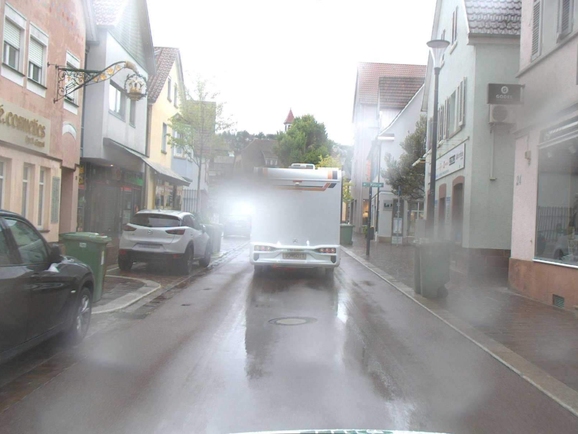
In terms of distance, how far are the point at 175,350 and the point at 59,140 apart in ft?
47.2

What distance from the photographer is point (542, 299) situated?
1103 centimetres

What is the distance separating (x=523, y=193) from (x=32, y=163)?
1341cm

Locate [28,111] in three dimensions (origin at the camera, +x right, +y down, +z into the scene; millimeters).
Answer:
(-7290, -2799, 16671)

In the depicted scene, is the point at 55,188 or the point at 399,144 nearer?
the point at 55,188

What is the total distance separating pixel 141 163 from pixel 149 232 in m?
13.9

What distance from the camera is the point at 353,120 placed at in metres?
63.1

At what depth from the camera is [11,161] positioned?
16025 millimetres

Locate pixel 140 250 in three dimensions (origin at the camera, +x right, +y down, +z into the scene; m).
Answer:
(-3.59, 0.76, 14.34)

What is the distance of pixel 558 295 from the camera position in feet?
34.2

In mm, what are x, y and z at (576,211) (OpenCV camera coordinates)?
(6118, -121, 12161)

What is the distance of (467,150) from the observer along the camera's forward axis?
1692cm

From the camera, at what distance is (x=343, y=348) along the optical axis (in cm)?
1383

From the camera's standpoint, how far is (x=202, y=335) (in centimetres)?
748

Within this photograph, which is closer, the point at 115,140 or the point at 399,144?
the point at 115,140

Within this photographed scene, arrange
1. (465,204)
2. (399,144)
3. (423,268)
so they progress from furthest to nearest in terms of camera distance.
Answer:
1. (399,144)
2. (465,204)
3. (423,268)

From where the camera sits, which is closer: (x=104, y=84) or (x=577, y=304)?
(x=577, y=304)

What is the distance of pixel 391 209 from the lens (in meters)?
36.5

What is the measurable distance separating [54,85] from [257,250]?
9.19 metres

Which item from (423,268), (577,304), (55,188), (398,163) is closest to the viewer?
(577,304)

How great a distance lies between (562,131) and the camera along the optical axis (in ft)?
34.5

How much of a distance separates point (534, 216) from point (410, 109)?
84.4 feet

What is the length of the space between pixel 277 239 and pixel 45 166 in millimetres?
8352
